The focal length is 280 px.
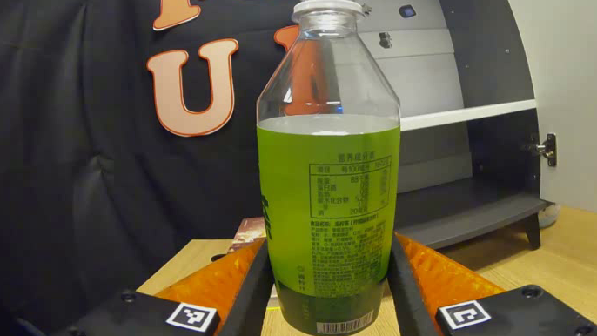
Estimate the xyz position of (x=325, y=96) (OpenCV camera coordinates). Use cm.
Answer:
(0.9, -2.8, 9.4)

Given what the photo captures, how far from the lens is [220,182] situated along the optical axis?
0.820 m

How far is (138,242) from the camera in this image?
0.860m

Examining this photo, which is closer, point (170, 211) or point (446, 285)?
point (446, 285)

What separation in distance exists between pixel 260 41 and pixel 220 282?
29.90 inches

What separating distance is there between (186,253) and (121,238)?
1.082ft

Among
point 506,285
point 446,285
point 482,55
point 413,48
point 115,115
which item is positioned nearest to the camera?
point 446,285

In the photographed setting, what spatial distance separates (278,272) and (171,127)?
775 mm

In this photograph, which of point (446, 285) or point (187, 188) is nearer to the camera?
point (446, 285)

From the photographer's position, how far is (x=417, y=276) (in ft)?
0.341

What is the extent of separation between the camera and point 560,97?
26.3cm

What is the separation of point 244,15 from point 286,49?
19.4cm

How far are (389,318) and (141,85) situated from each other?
3.084 feet

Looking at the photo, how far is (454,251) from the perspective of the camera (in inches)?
19.81

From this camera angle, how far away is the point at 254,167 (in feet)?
2.624

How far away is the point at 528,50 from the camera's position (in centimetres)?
29.9

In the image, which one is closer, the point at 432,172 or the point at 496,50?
the point at 496,50

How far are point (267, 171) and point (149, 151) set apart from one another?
0.841 meters

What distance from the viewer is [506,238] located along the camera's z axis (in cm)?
46.7

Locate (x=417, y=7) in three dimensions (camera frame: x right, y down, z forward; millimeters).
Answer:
(299, -451, 543)

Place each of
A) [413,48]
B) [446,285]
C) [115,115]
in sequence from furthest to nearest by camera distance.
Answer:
[115,115] → [413,48] → [446,285]

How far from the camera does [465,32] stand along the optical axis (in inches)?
18.77

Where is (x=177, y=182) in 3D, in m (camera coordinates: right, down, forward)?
(-0.380, 0.066, 0.827)
